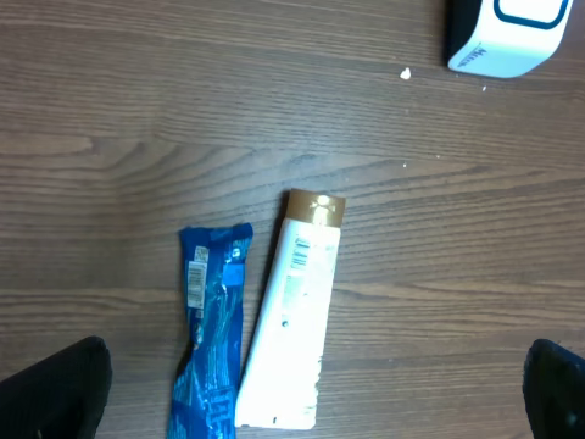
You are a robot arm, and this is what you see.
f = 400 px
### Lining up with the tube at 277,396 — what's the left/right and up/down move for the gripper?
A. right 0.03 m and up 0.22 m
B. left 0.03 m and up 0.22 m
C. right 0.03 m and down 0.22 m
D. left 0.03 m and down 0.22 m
D

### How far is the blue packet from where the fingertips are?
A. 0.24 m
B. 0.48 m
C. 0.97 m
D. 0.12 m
A

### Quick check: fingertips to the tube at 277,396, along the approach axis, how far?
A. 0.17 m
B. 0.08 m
A

